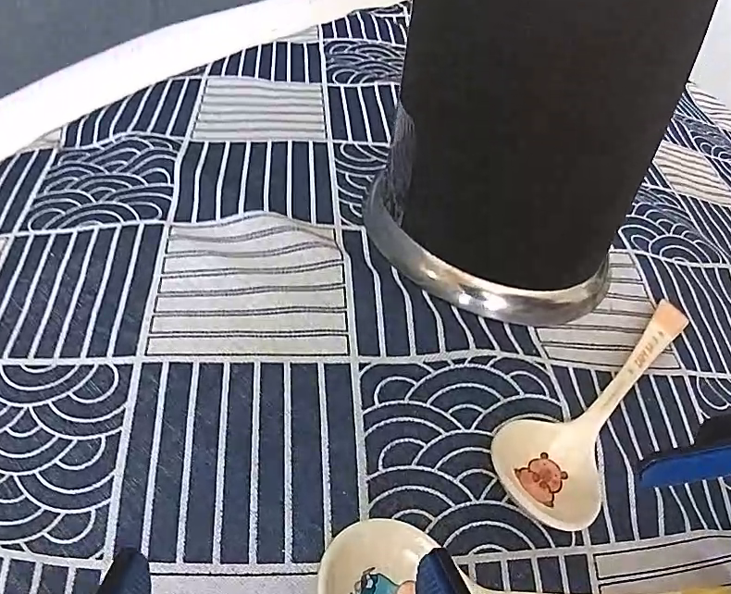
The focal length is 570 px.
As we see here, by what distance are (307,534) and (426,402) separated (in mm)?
62

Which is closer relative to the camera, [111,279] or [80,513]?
[80,513]

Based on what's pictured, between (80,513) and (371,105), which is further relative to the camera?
(371,105)

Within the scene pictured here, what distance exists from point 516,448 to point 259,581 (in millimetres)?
91

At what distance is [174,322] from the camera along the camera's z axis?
7.84 inches

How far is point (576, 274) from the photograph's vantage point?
224mm

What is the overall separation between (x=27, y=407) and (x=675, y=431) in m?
0.243

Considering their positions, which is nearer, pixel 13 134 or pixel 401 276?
pixel 401 276

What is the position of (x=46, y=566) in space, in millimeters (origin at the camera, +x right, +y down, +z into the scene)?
(-91, 75, 131)

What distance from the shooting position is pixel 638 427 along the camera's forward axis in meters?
0.198

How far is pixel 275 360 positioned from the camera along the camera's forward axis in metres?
0.194

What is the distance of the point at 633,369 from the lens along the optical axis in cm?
20.2

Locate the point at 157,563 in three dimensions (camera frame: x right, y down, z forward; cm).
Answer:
(-5.8, 7.4, 13.9)

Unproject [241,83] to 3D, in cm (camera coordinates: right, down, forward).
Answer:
(-7.2, -13.6, 33.3)

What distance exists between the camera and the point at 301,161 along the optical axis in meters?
0.280

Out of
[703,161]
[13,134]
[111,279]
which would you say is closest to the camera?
[111,279]

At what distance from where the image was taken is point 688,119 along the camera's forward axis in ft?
1.463

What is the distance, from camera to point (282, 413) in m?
0.179

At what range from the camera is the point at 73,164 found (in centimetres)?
26.1

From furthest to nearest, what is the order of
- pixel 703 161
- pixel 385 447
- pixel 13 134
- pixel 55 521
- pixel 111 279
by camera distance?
pixel 703 161, pixel 13 134, pixel 111 279, pixel 385 447, pixel 55 521

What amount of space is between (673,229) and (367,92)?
0.198 metres

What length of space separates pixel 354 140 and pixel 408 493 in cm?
20.0

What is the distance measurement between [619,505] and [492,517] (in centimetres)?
5.0
